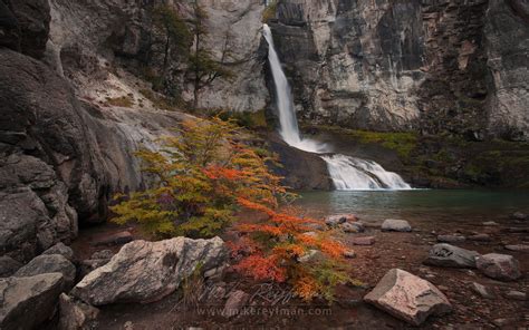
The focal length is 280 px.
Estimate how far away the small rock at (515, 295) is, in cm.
441.4
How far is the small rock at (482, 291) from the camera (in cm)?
455.3
